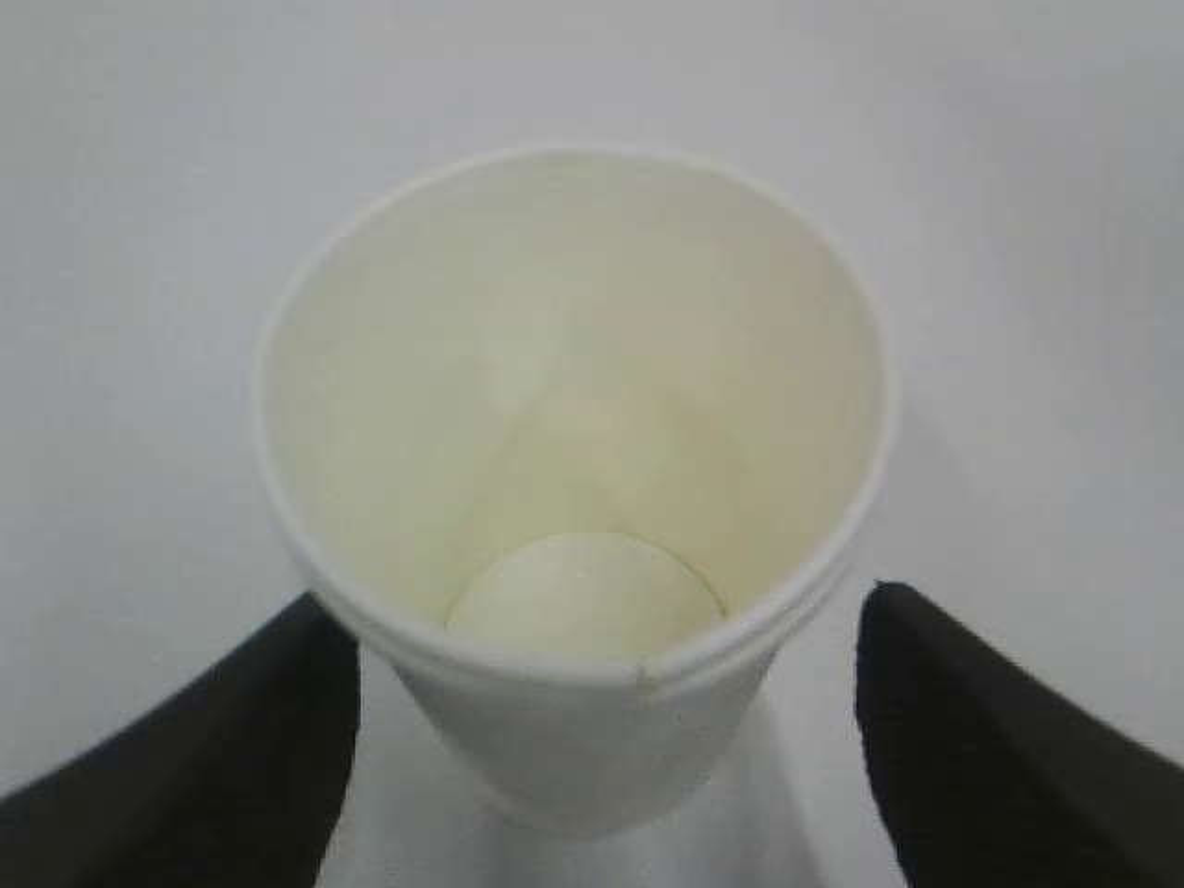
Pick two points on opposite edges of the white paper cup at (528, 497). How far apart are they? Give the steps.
Physical size ≈ 6.8 cm
Edge pixels: (363, 640), (826, 242)
Size in pixels = √((826 − 363)² + (640 − 242)²) = 611 px
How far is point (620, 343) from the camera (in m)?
0.142
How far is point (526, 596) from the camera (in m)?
0.171
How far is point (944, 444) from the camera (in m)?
0.198
